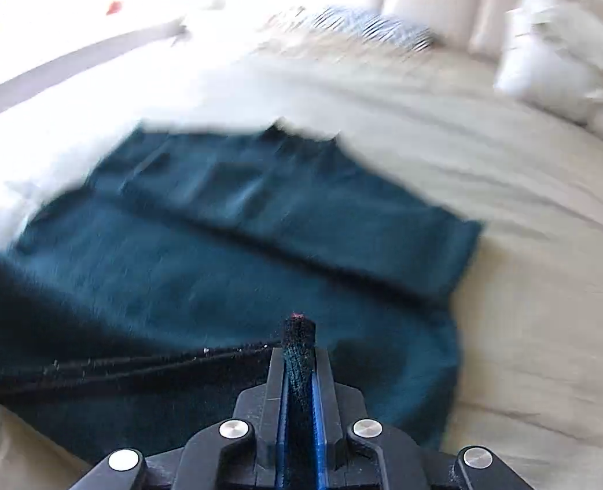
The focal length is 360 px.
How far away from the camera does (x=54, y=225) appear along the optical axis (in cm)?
38.5

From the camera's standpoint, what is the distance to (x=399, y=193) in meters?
0.500

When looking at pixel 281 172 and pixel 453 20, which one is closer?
pixel 281 172

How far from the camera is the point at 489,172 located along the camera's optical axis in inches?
24.22

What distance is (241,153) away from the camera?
53.1 centimetres

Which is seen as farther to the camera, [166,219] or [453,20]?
[453,20]

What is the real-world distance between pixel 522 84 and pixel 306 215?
126.5 centimetres

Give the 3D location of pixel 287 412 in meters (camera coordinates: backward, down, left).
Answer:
(-0.088, 0.044, 0.004)

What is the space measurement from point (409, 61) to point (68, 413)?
4.593ft

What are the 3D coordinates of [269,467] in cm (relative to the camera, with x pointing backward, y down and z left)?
(-6.7, 4.8, 0.7)

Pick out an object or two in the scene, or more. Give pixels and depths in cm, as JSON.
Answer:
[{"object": "dark teal knitted sweater", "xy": [217, 253], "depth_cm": 38.5}, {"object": "white rolled duvet", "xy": [576, 68], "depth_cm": 96.1}]

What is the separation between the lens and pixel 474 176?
23.34 inches

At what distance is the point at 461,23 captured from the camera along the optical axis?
5.332 ft

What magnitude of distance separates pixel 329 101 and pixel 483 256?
477 millimetres

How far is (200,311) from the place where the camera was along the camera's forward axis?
331 mm

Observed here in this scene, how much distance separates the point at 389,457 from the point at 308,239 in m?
0.347

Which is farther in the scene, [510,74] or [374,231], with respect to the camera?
[510,74]

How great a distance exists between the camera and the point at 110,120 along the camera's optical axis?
0.590m
